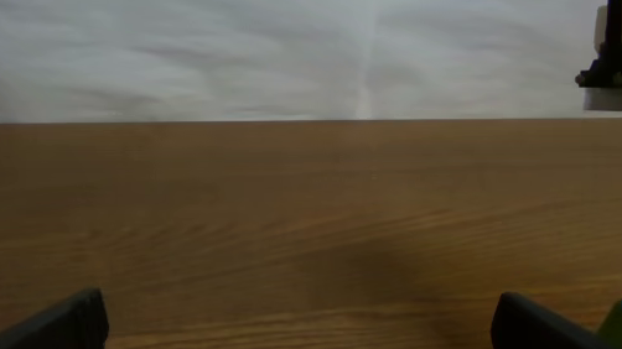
Prompt: hey which is further back, pixel (423, 317) or pixel (575, 276)
Response: Pixel (575, 276).

Prompt: For pixel (138, 69) and pixel (408, 97), whose distance to the camera is larger?
Response: Pixel (408, 97).

Prompt: Pixel (108, 17) — depth? A rough figure will do.
Response: About 52 cm.

